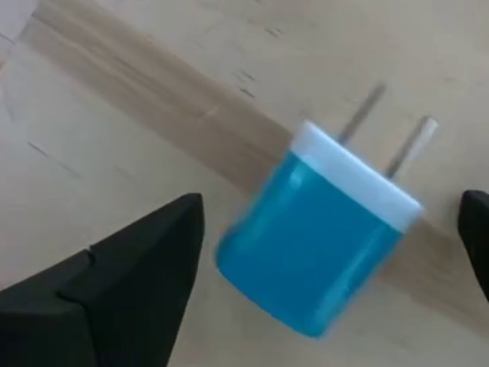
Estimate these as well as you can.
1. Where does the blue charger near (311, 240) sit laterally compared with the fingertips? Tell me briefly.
Around 9 millimeters left.
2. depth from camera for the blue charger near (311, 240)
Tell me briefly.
Roughly 91 millimeters.
